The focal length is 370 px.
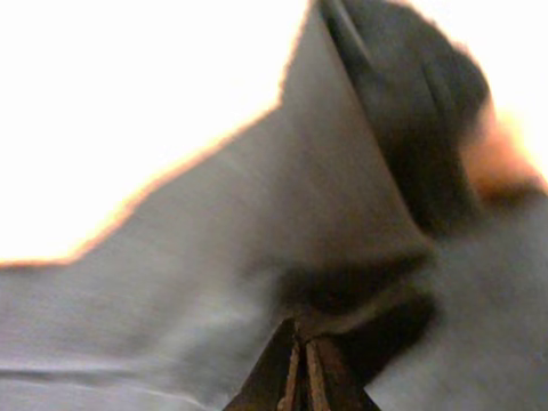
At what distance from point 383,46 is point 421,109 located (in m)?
0.024

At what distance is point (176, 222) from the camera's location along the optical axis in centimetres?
16.1

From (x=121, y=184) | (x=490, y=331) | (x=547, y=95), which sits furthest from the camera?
(x=121, y=184)

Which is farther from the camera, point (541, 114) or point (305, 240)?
point (305, 240)

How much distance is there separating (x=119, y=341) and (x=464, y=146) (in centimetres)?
16.9

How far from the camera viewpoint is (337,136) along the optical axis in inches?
5.03

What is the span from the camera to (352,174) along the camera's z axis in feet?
0.423

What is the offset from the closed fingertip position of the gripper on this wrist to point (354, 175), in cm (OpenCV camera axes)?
(2.2, -4.5, 3.4)

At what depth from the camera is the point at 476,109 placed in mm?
114

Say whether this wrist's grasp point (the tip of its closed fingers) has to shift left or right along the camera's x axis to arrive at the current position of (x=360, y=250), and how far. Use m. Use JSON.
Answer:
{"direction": "right", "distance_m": 0.025}

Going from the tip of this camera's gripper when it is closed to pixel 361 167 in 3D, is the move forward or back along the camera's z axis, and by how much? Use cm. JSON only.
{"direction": "forward", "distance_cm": 3.3}

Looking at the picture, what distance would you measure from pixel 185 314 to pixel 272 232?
2.25 inches

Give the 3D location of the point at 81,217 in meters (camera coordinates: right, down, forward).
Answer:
(-0.089, 0.006, 0.179)

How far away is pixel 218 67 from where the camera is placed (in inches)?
5.47

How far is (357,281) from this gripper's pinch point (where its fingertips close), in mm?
50

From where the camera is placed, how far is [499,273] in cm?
12.3

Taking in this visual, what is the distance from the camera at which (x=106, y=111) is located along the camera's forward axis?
0.160m

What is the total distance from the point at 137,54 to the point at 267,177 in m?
0.068

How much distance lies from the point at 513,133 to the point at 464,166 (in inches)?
0.70

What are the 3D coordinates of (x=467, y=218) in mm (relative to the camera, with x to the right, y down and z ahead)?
(67, 5, 123)

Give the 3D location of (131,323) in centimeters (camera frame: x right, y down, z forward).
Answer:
(-6.5, 5.4, 17.5)

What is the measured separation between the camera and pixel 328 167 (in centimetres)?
13.1

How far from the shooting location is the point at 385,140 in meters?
0.123

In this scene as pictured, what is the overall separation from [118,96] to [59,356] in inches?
5.16

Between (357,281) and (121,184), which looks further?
(121,184)

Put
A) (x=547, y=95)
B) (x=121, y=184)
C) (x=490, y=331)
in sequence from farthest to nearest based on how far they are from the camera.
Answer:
1. (x=121, y=184)
2. (x=490, y=331)
3. (x=547, y=95)

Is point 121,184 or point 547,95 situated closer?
point 547,95
